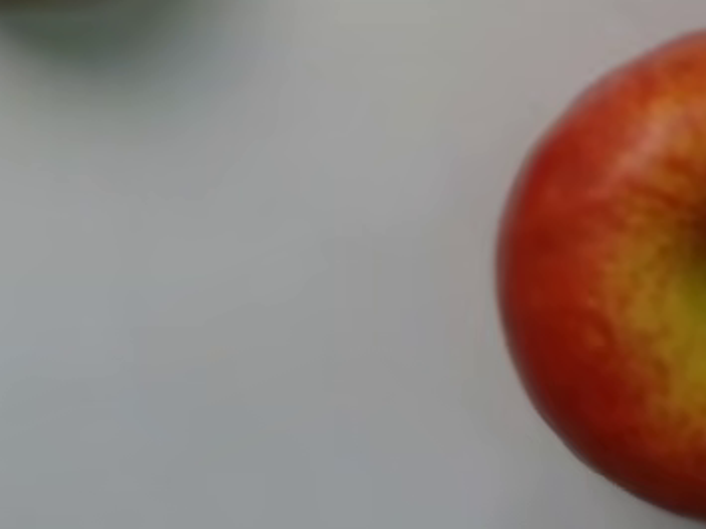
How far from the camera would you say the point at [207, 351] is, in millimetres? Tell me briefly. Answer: The z-distance from the camera to the point at [207, 351] is 250 millimetres.
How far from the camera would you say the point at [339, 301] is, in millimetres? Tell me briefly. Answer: The z-distance from the camera to the point at [339, 301] is 243 millimetres.
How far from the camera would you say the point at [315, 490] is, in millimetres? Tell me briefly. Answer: The z-distance from the camera to the point at [315, 490] is 248 millimetres.
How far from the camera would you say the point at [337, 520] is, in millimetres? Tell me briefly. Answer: The z-distance from the camera to the point at [337, 520] is 248 millimetres.
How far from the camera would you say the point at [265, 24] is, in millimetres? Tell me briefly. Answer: The z-distance from the camera to the point at [265, 24] is 243 millimetres.
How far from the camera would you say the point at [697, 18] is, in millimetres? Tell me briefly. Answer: The z-distance from the camera to the point at [697, 18] is 226 millimetres.
